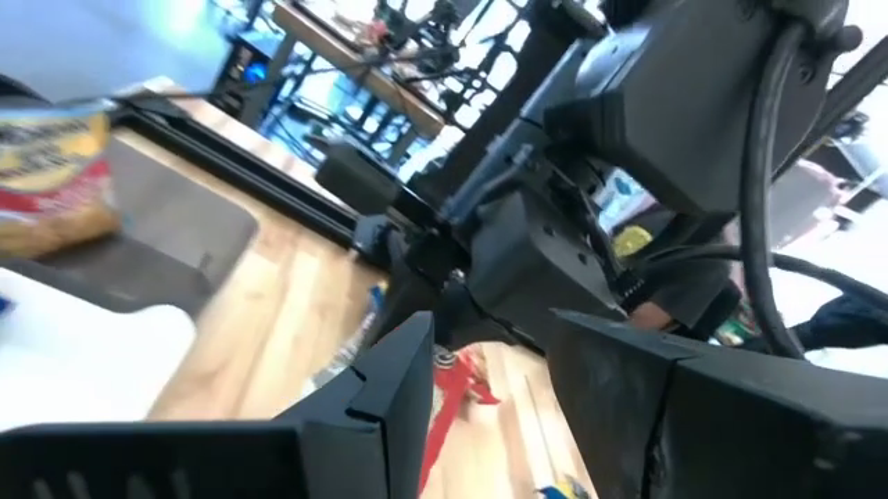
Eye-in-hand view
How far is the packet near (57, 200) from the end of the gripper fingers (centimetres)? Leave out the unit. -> 37
